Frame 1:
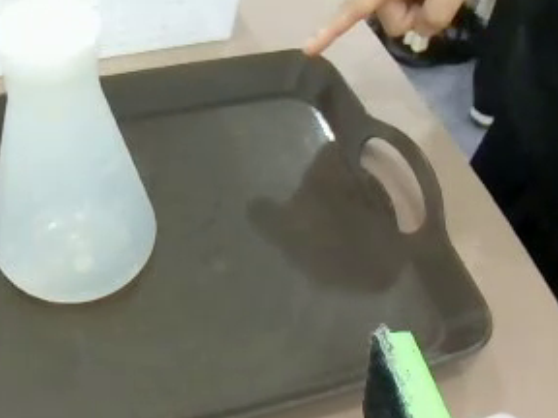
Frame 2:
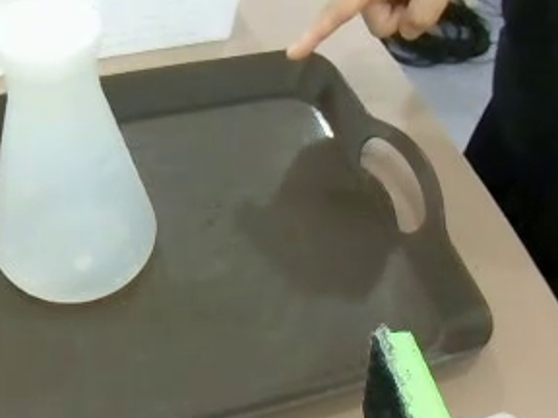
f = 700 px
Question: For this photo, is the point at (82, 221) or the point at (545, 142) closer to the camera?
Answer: The point at (82, 221).

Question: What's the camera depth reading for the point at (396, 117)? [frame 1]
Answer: 55.8 centimetres.

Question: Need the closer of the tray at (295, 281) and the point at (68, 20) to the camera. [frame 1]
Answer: The point at (68, 20).

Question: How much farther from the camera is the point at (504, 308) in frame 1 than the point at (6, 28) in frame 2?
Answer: 16.0 centimetres.

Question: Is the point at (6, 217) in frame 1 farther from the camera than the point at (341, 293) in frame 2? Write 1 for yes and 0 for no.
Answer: 0

